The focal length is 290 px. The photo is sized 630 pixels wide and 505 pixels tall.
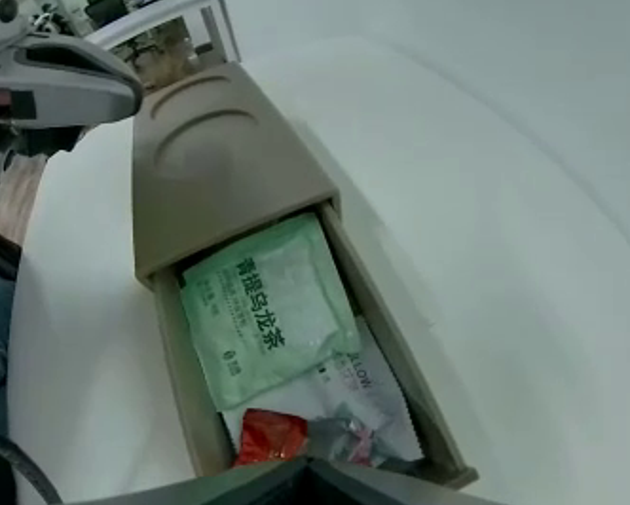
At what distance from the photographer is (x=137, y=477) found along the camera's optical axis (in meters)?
0.138

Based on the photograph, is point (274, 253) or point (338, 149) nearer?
point (274, 253)

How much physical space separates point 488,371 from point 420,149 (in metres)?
0.211

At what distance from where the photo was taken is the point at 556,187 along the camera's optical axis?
23.3cm

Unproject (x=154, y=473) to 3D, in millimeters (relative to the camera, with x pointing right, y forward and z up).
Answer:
(-109, 139, -142)

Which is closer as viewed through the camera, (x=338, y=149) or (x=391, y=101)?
(x=338, y=149)

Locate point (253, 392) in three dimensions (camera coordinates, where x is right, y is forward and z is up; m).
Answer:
(-0.034, 0.140, -0.074)

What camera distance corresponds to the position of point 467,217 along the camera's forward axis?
0.723ft

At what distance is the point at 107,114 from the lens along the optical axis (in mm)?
149

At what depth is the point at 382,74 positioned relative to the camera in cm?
37.2

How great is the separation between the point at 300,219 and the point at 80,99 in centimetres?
14.9

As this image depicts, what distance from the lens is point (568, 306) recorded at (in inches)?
6.62

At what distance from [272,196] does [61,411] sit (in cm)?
24.6

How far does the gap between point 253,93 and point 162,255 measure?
0.161 meters

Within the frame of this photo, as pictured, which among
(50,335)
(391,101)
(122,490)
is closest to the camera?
(122,490)

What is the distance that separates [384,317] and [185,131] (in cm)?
20.3

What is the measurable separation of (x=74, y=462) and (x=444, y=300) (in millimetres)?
307

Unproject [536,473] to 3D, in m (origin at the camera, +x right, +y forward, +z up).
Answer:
(0.136, 0.113, -0.124)

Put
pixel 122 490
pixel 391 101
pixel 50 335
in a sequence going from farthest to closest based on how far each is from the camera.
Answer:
pixel 391 101
pixel 50 335
pixel 122 490

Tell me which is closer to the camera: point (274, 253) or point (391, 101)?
point (274, 253)

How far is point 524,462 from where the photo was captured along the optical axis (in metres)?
0.118

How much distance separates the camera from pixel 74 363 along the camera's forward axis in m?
0.191

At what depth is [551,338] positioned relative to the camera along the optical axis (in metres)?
0.157
